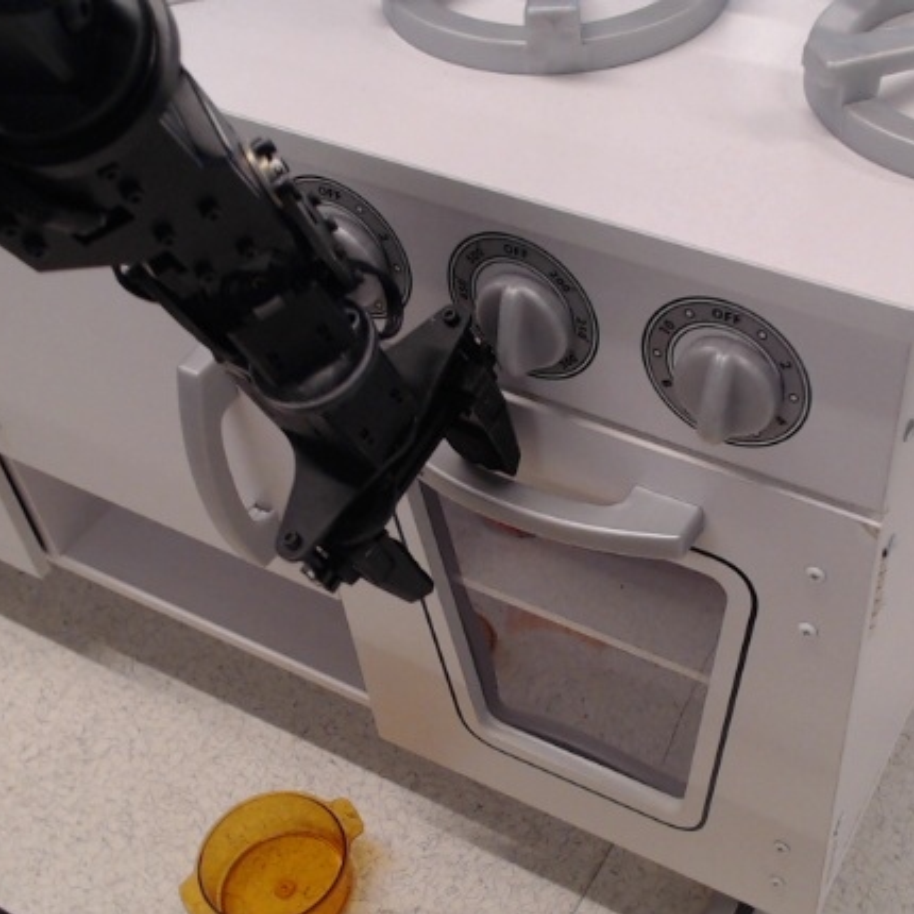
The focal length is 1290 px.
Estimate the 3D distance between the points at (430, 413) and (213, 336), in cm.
10.0
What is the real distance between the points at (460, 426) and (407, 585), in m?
0.061
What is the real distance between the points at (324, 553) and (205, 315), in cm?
9.6
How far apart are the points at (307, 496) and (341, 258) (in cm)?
8.7
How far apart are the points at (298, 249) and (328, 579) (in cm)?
11.6
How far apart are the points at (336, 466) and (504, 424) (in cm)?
6.8
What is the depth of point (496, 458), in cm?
47.4
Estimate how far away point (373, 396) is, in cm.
40.2
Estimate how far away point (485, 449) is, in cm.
47.2
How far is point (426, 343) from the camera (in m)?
0.439
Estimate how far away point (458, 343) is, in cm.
43.5
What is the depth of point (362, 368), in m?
0.380
